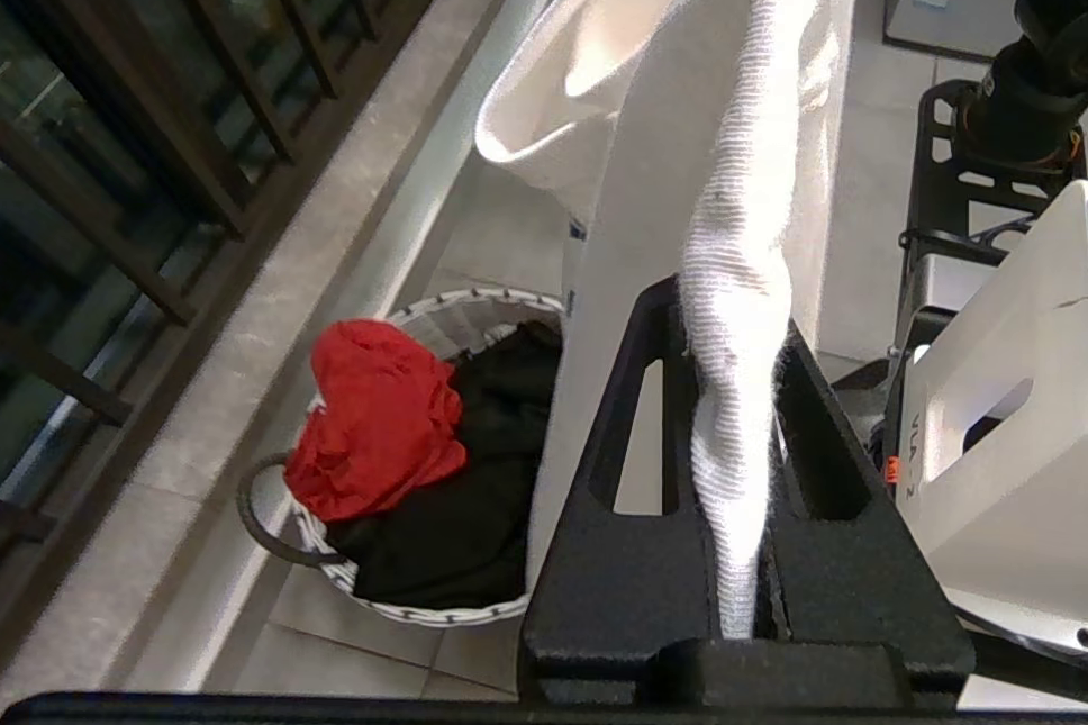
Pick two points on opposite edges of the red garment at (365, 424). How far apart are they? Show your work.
Actual span ≈ 15.9 cm
Edge pixels: (312, 412), (463, 447)
Span in the image = sqrt((463 - 312)^2 + (447 - 412)^2) = 155 px
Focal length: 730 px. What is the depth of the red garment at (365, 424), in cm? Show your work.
Distance from the camera = focal length * actual span / span in the image = 730 * 15.9 / 155 = 74.9 cm
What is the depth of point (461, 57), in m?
1.095
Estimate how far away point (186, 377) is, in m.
0.795
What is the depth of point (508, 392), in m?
0.757
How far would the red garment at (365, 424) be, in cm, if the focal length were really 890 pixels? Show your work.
Distance from the camera = focal length * actual span / span in the image = 890 * 15.9 / 155 = 91.3 cm
